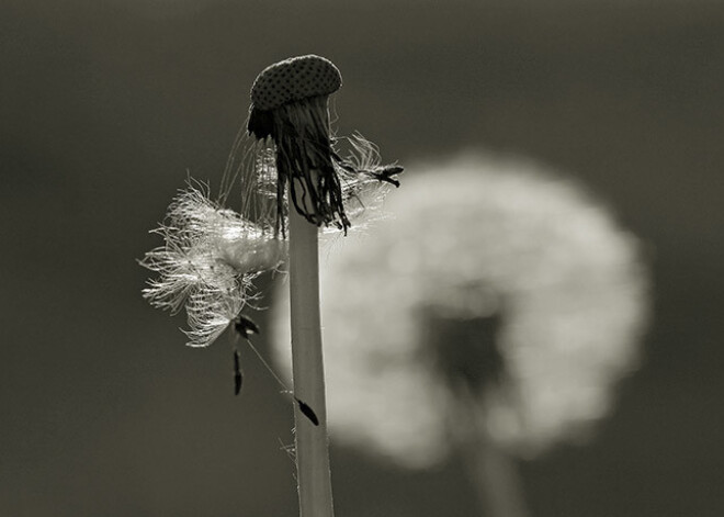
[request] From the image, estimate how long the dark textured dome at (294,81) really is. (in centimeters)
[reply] ~1.0 cm
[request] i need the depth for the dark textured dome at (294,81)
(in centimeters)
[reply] ~18.2 cm
